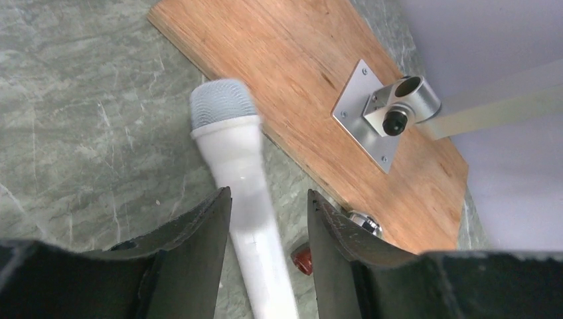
Should the gripper head right in the camera's view if it wants to get sideways closer to the metal bracket near [356, 100]?
yes
Asked to hand over the left-hand one of the two as seen in the picture, which would you give, the white microphone near [226, 119] or the metal bracket near [356, 100]?
the white microphone
In 'the white microphone near [226, 119] is ___ the camera than the metal bracket near [356, 100]', which phrase, farther from or closer to, would make the sentence wrong?
farther from
To stretch a string straight from the camera to one object, which needs the shorter string, the white microphone near [226, 119] or the metal bracket near [356, 100]?
the white microphone
